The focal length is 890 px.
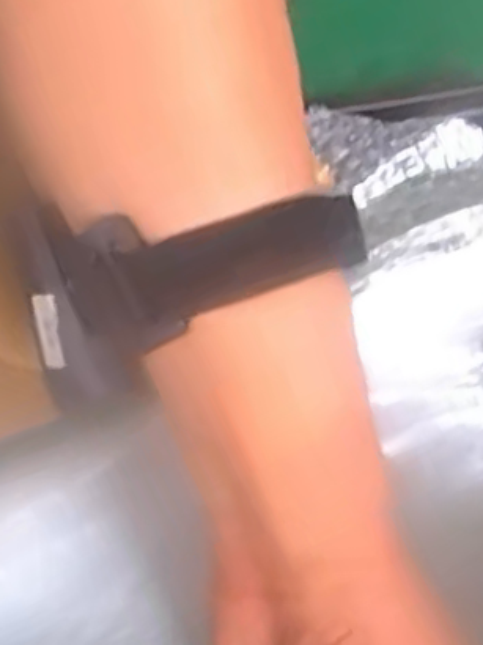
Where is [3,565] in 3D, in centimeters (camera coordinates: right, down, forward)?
(-9.5, 9.7, 35.4)

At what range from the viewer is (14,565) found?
355 millimetres

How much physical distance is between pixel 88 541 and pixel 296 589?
5.98 inches

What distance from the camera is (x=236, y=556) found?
9.81 inches

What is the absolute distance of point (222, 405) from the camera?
24.0 centimetres

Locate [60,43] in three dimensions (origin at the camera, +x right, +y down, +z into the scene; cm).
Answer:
(-4.3, -6.6, 22.6)

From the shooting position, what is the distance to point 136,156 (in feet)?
0.755

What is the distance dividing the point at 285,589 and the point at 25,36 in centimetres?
15.4

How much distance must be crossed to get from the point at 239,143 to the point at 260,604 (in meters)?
0.125

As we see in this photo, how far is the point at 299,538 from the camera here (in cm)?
23.2

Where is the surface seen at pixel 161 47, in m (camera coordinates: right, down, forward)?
(-0.019, -0.065, 0.224)

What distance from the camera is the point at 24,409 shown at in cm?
37.0

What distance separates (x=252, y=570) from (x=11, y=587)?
0.477 feet

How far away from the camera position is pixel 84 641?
1.124 feet

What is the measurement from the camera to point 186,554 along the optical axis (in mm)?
359

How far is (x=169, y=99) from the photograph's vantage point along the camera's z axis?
0.227 m
